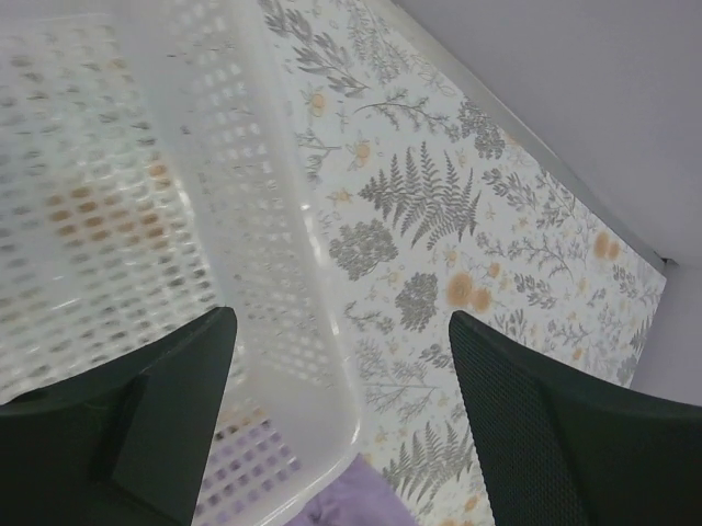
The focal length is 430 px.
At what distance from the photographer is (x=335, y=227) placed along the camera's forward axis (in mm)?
370

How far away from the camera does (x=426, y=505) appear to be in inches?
19.63

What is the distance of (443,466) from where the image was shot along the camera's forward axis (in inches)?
19.86

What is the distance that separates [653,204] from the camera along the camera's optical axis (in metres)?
0.579

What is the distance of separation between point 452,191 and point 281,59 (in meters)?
0.211

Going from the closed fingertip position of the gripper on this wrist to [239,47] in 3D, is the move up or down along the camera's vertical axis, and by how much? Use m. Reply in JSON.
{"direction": "up", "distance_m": 0.154}

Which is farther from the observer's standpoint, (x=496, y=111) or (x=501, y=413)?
(x=496, y=111)

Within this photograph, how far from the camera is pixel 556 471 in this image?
0.244ft

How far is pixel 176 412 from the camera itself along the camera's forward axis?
10.1 cm

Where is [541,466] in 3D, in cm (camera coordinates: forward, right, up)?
(8.0, 3.7, -3.8)

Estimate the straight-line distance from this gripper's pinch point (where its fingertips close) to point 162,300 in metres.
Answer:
0.200

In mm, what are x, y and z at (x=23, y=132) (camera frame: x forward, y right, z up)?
(246, -185, 78)

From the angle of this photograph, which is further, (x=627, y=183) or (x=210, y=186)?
(x=627, y=183)

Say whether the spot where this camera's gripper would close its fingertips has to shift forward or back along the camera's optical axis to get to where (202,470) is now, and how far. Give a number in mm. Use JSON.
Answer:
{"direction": "back", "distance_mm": 29}

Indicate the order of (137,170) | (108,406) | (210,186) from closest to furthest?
(108,406) < (137,170) < (210,186)

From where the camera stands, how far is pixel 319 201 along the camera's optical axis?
0.358 meters

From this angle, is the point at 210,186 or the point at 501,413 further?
the point at 210,186

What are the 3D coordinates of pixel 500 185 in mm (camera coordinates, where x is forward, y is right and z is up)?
(477, 176, 90)

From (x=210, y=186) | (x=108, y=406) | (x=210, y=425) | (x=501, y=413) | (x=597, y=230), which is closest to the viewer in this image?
(x=108, y=406)

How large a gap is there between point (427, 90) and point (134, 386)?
15.25 inches

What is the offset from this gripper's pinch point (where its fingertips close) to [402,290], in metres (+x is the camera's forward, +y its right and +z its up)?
(0.274, 0.060, -0.006)

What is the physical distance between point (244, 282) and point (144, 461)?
24.4cm

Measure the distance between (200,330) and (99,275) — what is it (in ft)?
0.656

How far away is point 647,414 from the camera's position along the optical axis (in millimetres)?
60

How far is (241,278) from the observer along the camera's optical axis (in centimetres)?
32.5

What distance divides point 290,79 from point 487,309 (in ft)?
1.089

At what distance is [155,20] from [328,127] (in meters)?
0.141
